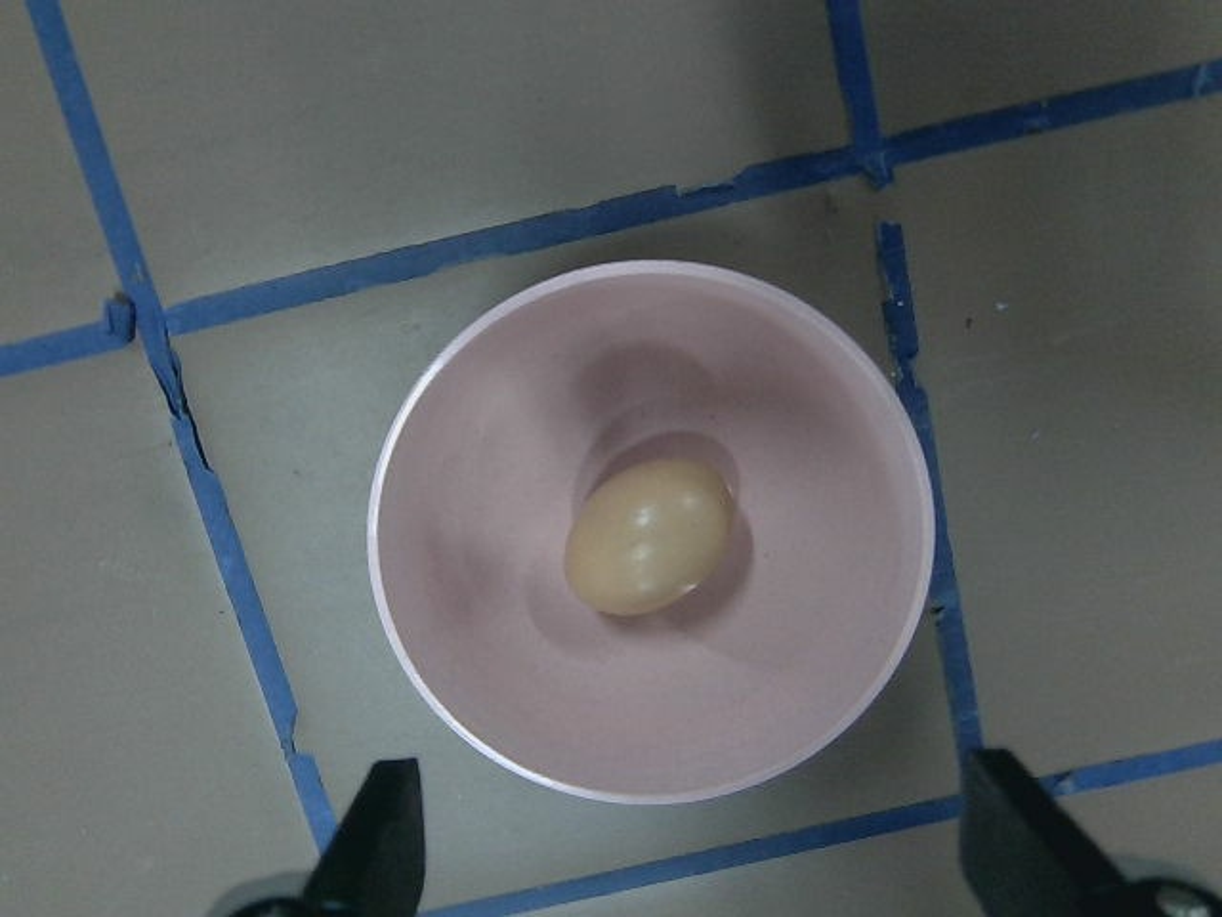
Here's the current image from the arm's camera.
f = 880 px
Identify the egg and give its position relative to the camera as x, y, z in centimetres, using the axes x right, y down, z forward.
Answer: [0.9, 2.2, 25.5]
